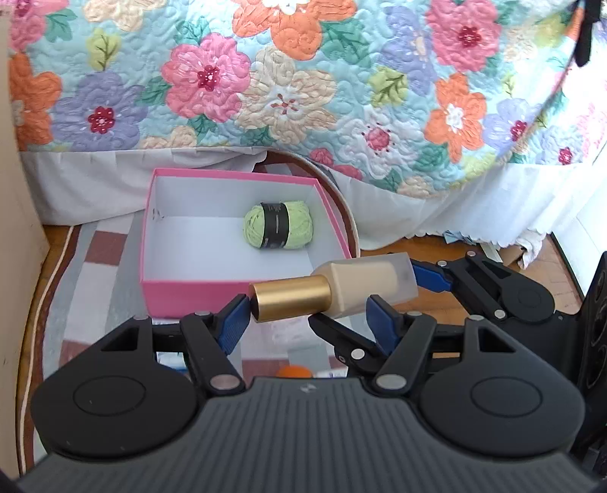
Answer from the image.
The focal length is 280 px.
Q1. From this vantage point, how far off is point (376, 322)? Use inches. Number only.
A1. 4.9

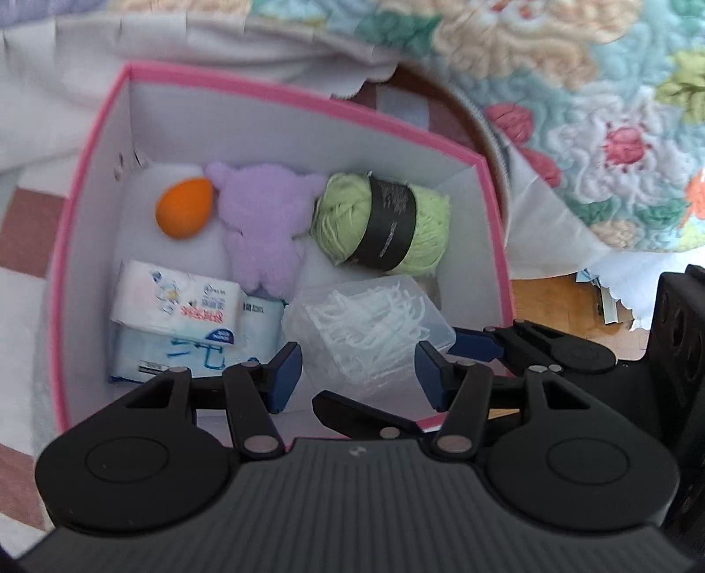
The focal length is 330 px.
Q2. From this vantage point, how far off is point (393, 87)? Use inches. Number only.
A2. 11.3

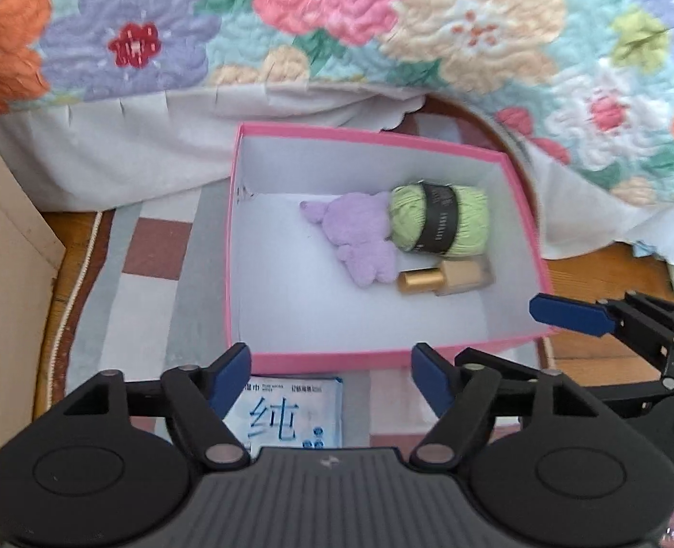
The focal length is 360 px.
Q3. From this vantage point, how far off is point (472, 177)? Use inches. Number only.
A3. 14.8

